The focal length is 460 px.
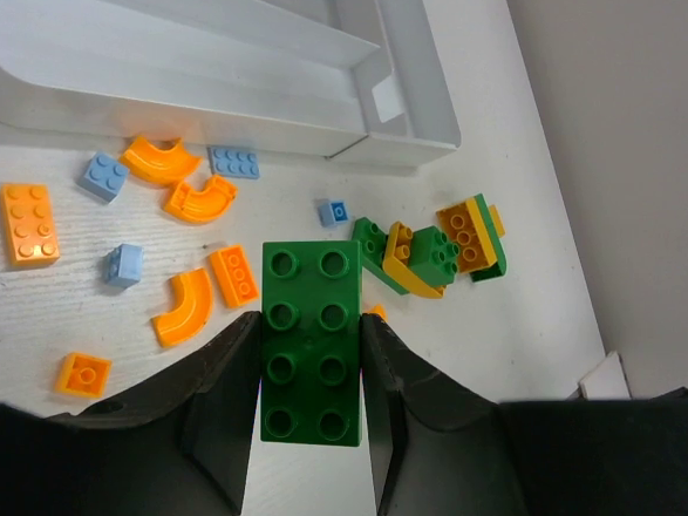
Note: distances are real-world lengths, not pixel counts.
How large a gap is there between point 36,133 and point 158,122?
52mm

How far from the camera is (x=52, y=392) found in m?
0.179

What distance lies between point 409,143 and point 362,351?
239 millimetres

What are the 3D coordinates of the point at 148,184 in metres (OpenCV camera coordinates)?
(-0.099, -0.037, 0.231)

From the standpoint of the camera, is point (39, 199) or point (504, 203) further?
point (504, 203)

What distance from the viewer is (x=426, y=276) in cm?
32.8

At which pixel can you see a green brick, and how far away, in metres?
(312,341), 0.137 metres

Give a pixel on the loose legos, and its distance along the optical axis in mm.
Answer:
[198, 199], 245 mm

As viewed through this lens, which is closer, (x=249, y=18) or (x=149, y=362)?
(x=149, y=362)

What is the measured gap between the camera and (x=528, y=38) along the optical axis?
0.773 m

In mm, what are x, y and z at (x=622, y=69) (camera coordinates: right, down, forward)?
(412, -278, 686)

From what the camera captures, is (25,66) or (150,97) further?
(150,97)

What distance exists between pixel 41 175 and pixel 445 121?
0.320 meters

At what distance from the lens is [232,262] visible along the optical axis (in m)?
0.248

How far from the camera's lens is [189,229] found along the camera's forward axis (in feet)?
0.792

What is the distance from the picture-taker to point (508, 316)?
1.599ft

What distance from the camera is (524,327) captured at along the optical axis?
1.670 feet

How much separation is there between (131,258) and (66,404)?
6.5 centimetres

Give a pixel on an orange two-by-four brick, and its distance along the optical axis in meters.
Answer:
(26, 224), 0.181 meters

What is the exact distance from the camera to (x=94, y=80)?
222 millimetres
